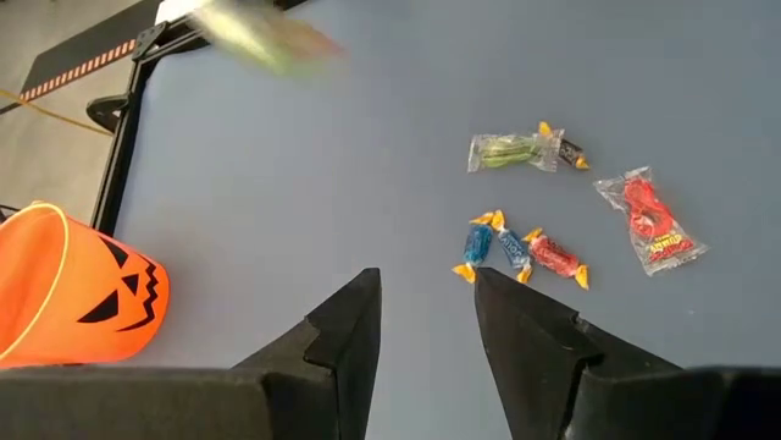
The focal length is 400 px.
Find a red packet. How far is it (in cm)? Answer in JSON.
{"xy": [651, 219], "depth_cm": 27.3}
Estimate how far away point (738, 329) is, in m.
0.237
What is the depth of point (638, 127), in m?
0.309
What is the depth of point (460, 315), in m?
0.302
